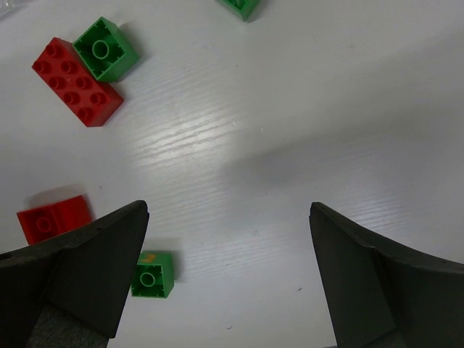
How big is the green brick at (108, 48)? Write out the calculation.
Actual span ≈ 3.5 cm
Endpoints: (86, 65), (124, 37)
Span in the image = sqrt((124 - 86)^2 + (65 - 37)^2) = 47 px
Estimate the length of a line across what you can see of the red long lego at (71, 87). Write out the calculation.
Actual span ≈ 3.0 cm
Endpoints: (60, 98), (88, 71)
Span in the image = sqrt((88 - 60)^2 + (98 - 71)^2) = 39 px
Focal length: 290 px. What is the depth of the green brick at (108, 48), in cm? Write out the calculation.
Depth = focal length * actual span / span in the image = 290 * 3.5 / 47 = 21.6 cm
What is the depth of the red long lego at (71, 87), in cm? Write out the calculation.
Depth = focal length * actual span / span in the image = 290 * 3.0 / 39 = 22.3 cm
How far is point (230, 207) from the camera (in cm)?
23.6
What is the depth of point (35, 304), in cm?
6.9
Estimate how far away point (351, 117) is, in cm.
20.9
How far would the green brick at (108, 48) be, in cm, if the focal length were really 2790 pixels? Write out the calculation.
Depth = focal length * actual span / span in the image = 2790 * 3.5 / 47 = 207.8 cm
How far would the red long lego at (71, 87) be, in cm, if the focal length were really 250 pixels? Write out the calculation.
Depth = focal length * actual span / span in the image = 250 * 3.0 / 39 = 19.2 cm
